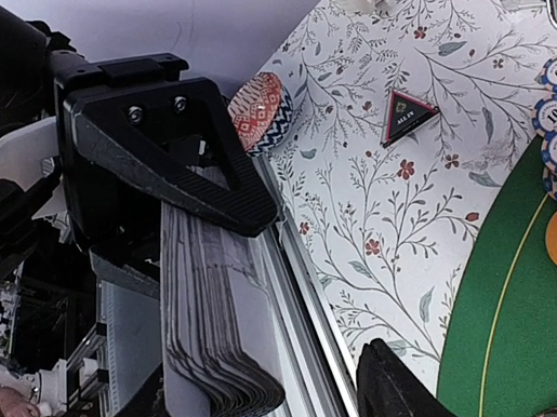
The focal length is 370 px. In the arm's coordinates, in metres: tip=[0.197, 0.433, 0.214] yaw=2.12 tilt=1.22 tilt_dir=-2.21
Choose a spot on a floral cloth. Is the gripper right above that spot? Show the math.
Floral cloth: pixel (388, 219)
Spot straight below the gripper: (279, 358)
Gap right in the image: about -0.059 m (measured parallel to the ground, though from here the point appears right of the landing spot)
Gap up in the image: about 0.134 m
Image right, in the arm's axes = (cos(yaw), sin(yaw)) = (cos(2.12), sin(2.12)) = (-0.522, 0.853)
Image up, in the arm's axes = (-sin(yaw), cos(yaw)) = (-0.853, -0.522)
Move = gap right * image right + gap up * image up = -0.059 * (-0.522, 0.853) + 0.134 * (-0.853, -0.522) = (-0.084, -0.120) m
Goal = tip + move = (0.197, 0.433) + (-0.084, -0.120) = (0.113, 0.313) m
Length of the move = sqrt((-0.084)^2 + (-0.120)^2) = 0.146 m
Lined up (within 0.02 m)? 0.146 >= 0.02, so no
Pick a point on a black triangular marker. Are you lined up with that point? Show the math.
Black triangular marker: pixel (408, 112)
Spot straight below the gripper: (279, 358)
Gap right in the image: about -0.009 m (measured parallel to the ground, though from here the point appears right of the landing spot)
Gap up in the image: about 0.226 m
Image right, in the arm's axes = (cos(yaw), sin(yaw)) = (cos(2.12), sin(2.12)) = (-0.522, 0.853)
Image up, in the arm's axes = (-sin(yaw), cos(yaw)) = (-0.853, -0.522)
Move = gap right * image right + gap up * image up = -0.009 * (-0.522, 0.853) + 0.226 * (-0.853, -0.522) = (-0.188, -0.126) m
Goal = tip + move = (0.197, 0.433) + (-0.188, -0.126) = (0.009, 0.307) m
Length of the move = sqrt((-0.188)^2 + (-0.126)^2) = 0.226 m
Lined up (within 0.02 m)? 0.226 >= 0.02, so no
